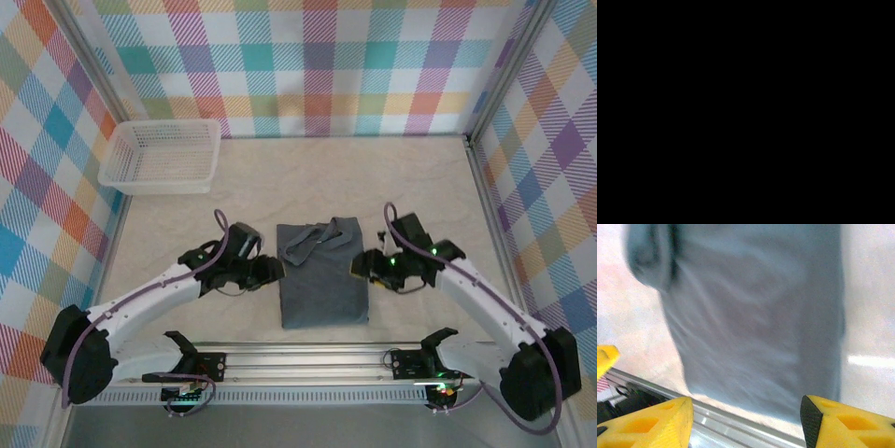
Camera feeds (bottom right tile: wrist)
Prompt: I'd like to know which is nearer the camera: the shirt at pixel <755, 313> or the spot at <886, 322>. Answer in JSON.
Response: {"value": "spot at <886, 322>"}

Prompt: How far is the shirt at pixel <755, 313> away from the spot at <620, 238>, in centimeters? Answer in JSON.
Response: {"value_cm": 29.5}

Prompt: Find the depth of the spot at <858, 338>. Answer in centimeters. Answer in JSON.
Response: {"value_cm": 14.8}

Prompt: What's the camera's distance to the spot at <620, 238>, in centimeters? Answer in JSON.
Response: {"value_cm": 30.9}

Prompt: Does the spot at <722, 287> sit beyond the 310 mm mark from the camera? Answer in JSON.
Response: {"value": false}

